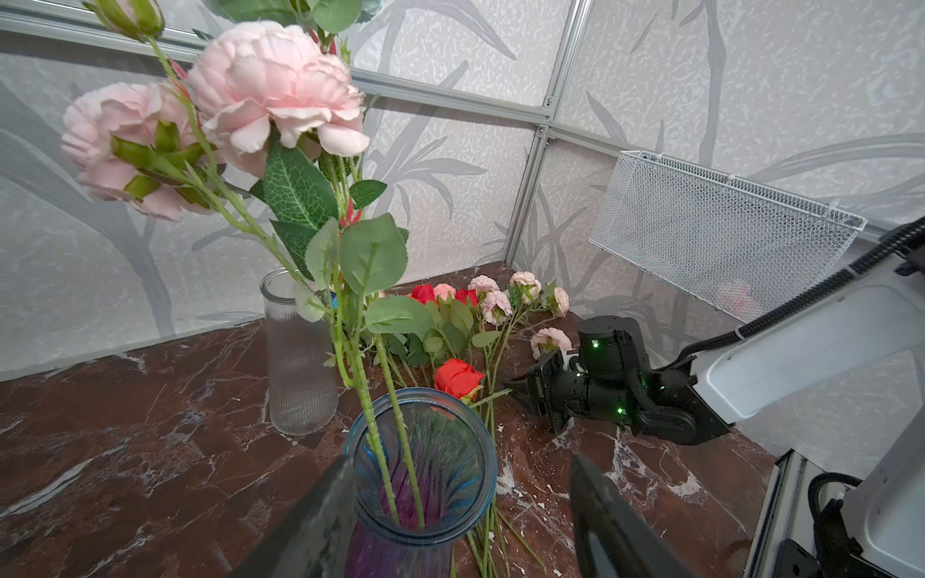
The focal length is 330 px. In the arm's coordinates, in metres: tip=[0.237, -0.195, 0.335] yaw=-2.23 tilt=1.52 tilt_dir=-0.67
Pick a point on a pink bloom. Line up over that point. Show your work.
Pink bloom: at (261, 77)
Spot straight below the gripper: below the image
Error right in the image ≈ -0.100 m
Error up in the image ≈ 0.105 m
Image right, in the arm's axes = (cos(yaw), sin(yaw)) = (cos(-2.23), sin(-2.23)) = (-0.612, -0.790)
Image up, in the arm's axes = (-sin(yaw), cos(yaw)) = (0.790, -0.612)
Move = error right · image right + error up · image up = -0.100 · (-0.612, -0.790) + 0.105 · (0.790, -0.612) = (0.144, 0.015) m
Target = tip + move = (0.237, -0.195) + (0.144, 0.015) = (0.381, -0.180) m
Distance to move = √(0.144² + 0.015²) = 0.145 m
Lined up to begin with (within 0.02 m)? 0.145 ≥ 0.02, so no
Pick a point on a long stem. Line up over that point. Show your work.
Long stem: at (396, 410)
Spot straight below the gripper: below the image
Error right in the image ≈ -0.024 m
Error up in the image ≈ 0.109 m
Image right, in the arm's axes = (cos(yaw), sin(yaw)) = (cos(-2.23), sin(-2.23)) = (-0.612, -0.790)
Image up, in the arm's axes = (-sin(yaw), cos(yaw)) = (0.790, -0.612)
Move = error right · image right + error up · image up = -0.024 · (-0.612, -0.790) + 0.109 · (0.790, -0.612) = (0.101, -0.048) m
Target = tip + move = (0.237, -0.195) + (0.101, -0.048) = (0.338, -0.243) m
Distance to move = √(0.101² + (-0.048)²) = 0.112 m
Lined up to begin with (within 0.02 m)? 0.112 ≥ 0.02, so no
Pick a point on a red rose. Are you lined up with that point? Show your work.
Red rose: at (457, 378)
Spot straight below the gripper: below the image
Error right in the image ≈ 0.053 m
Error up in the image ≈ 0.310 m
Image right, in the arm's axes = (cos(yaw), sin(yaw)) = (cos(-2.23), sin(-2.23)) = (-0.612, -0.790)
Image up, in the arm's axes = (-sin(yaw), cos(yaw)) = (0.790, -0.612)
Move = error right · image right + error up · image up = 0.053 · (-0.612, -0.790) + 0.310 · (0.790, -0.612) = (0.212, -0.232) m
Target = tip + move = (0.237, -0.195) + (0.212, -0.232) = (0.449, -0.427) m
Distance to move = √(0.212² + (-0.232)²) = 0.314 m
Lined up (within 0.02 m)? 0.314 ≥ 0.02, so no
